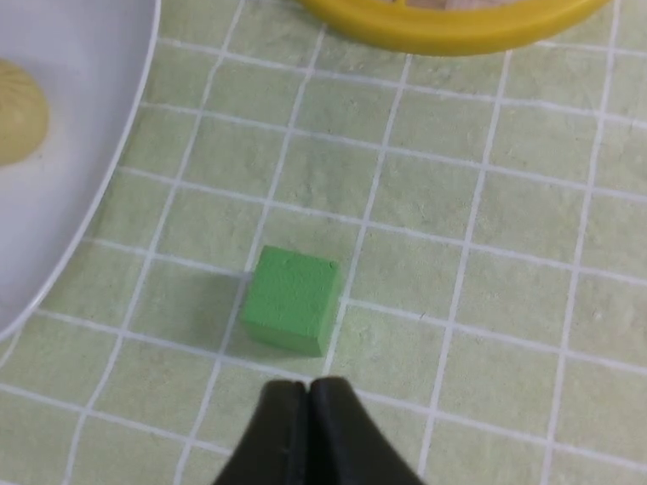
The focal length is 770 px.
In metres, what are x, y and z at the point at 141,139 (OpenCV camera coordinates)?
(-0.095, -0.054, 0.399)

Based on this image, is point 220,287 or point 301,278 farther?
point 220,287

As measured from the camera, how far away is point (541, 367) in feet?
1.12

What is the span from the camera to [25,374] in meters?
0.35

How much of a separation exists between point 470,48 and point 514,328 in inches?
5.86

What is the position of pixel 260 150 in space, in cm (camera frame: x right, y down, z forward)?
(-3.2, -4.7, 39.2)

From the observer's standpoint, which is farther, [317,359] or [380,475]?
[317,359]

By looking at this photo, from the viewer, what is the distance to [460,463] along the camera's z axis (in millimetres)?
328

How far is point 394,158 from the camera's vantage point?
0.39 m

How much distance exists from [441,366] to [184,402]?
0.12 metres

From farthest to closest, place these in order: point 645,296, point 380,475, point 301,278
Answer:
point 645,296 → point 301,278 → point 380,475

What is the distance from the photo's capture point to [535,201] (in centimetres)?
37.2

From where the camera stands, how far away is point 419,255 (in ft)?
1.20

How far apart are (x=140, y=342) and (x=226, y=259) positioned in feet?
0.18

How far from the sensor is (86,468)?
0.33m

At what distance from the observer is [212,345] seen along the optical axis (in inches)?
13.93

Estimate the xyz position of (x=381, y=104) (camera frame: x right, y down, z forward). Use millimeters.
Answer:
(30, -71, 397)

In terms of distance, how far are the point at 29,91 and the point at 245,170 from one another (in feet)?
0.37

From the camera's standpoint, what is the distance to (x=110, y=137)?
386 mm

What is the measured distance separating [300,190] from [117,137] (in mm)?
96

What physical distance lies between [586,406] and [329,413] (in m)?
0.26

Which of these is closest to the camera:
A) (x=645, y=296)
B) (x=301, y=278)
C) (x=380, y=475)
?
(x=380, y=475)

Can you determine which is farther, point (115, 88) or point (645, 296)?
point (115, 88)
